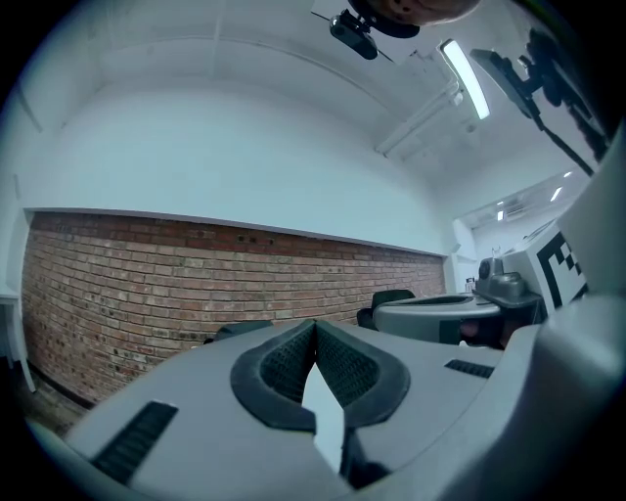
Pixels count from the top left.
Query: How far away does the point at 355,237 sit from the point where this was shot?
Result: 45.7 inches
Query: Which one is farther, camera-wise: the point at 312,249 or the point at 210,326?
Result: the point at 312,249
Query: Say which is nearer to the lens: the point at 284,169 or the point at 213,327.
Result: the point at 213,327
Query: how far between the point at 207,259 and the point at 312,249
Result: 27.8 inches
Query: Tell me how far into the scene the point at 233,248 sits, measured from the camera.
Result: 33.4 inches
Query: Estimate the distance from the camera to the point at 207,259.
Result: 30.1 inches
